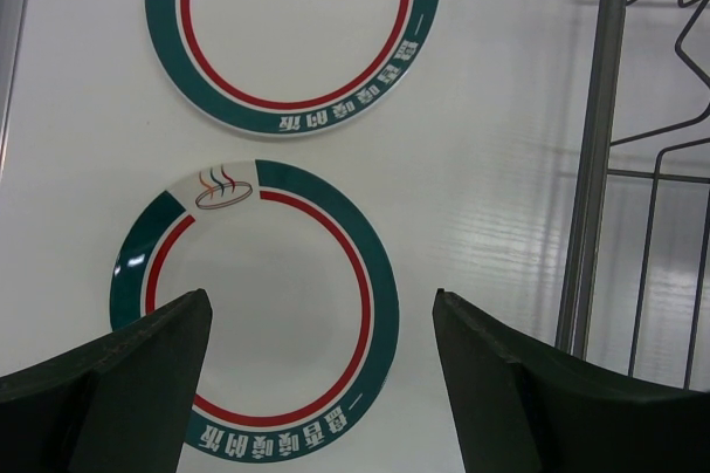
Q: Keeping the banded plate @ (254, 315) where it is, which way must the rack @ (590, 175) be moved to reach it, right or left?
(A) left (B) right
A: A
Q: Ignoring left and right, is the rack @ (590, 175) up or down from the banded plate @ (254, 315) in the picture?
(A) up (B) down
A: A
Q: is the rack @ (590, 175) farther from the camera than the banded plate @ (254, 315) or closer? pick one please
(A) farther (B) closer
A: B
